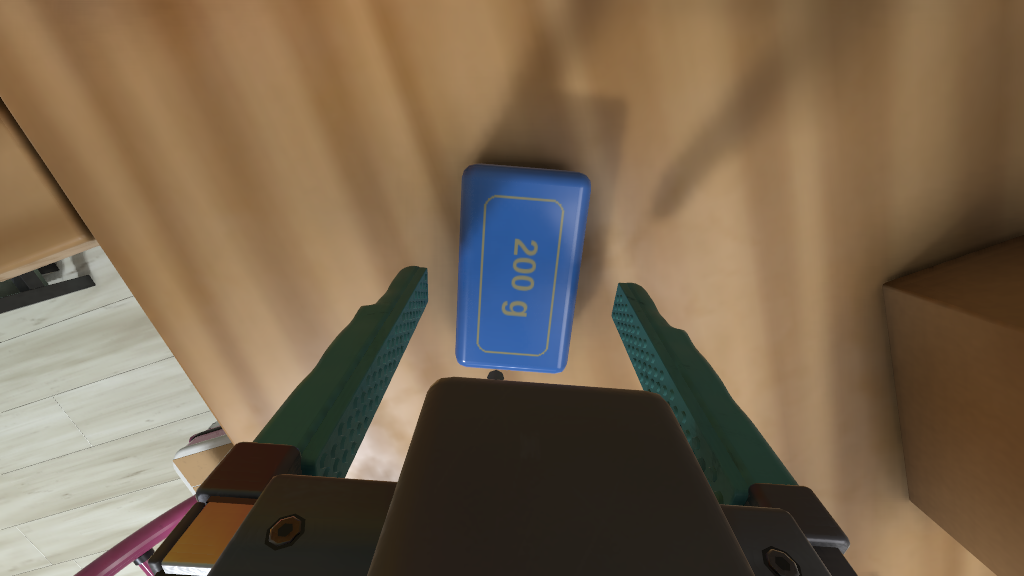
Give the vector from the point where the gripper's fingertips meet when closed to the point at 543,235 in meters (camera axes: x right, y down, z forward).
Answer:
(0.009, -0.024, -0.004)

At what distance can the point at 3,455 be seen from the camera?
1220 millimetres

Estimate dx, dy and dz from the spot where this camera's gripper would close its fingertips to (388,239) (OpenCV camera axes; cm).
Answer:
(-6.9, -2.7, 3.4)

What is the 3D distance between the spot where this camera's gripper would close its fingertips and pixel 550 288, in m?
0.013

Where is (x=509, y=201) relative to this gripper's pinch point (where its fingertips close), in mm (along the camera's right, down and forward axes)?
(-5, -38, -8)

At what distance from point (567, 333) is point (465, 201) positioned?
7.5cm

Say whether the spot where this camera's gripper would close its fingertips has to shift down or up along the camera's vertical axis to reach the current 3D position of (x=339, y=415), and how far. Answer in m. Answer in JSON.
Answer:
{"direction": "down", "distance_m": 0.026}

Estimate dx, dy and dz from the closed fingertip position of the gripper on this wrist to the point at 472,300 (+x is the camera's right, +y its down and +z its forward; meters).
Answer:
(-0.022, 0.004, 0.005)

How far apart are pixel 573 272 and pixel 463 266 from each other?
48 millimetres

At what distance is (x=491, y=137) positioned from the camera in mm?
186

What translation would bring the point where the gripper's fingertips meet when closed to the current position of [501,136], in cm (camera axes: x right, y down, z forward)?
(-0.9, -7.5, 1.7)

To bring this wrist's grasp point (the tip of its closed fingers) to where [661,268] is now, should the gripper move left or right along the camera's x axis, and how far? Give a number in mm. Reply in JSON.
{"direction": "right", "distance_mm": 75}

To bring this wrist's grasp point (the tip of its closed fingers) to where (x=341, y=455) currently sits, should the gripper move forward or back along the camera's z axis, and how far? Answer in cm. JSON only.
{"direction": "back", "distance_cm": 8.2}

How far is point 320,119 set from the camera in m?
0.185

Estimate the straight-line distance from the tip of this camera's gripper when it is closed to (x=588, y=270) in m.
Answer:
0.054

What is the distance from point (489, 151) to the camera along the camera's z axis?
0.188 m

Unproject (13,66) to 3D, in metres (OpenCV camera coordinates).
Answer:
(-0.231, -0.102, 0.179)

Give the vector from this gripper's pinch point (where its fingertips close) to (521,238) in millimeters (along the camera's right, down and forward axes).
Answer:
(0, -23, -4)

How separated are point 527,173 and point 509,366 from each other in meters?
0.089

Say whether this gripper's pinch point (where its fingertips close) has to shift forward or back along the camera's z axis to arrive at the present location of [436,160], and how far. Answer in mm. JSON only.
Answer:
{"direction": "forward", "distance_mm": 21}
